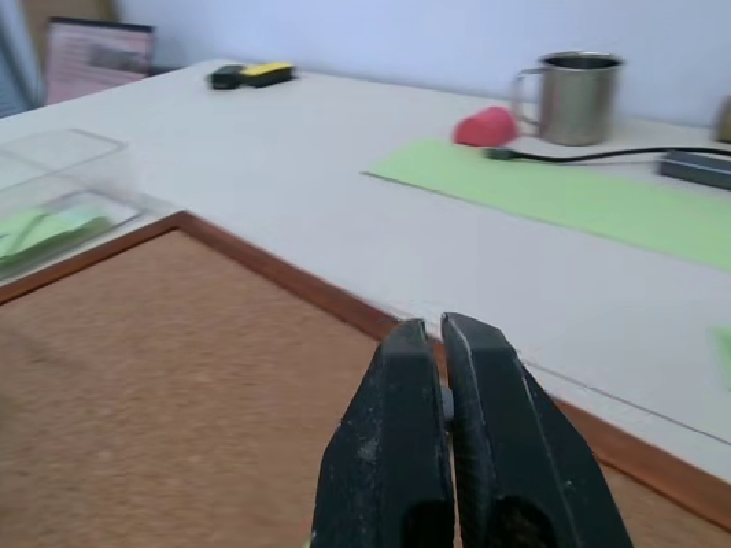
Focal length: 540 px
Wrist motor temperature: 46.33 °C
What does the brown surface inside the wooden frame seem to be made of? Cork
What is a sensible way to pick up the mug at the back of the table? Grip its handle, keeping it upright
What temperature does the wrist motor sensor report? The wrist motor sensor reports 46.33 °C.
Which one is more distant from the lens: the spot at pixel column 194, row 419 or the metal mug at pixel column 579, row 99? The metal mug at pixel column 579, row 99.
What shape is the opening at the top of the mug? Round
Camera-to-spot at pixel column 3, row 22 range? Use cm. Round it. 114 cm.
